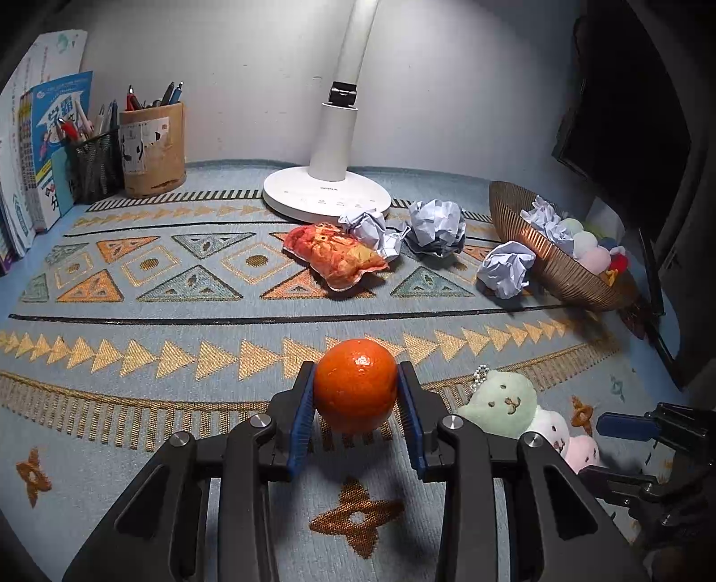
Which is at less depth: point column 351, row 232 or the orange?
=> orange
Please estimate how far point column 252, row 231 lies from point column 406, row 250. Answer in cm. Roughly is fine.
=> 16
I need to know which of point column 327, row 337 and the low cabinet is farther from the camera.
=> Can't see any low cabinet.
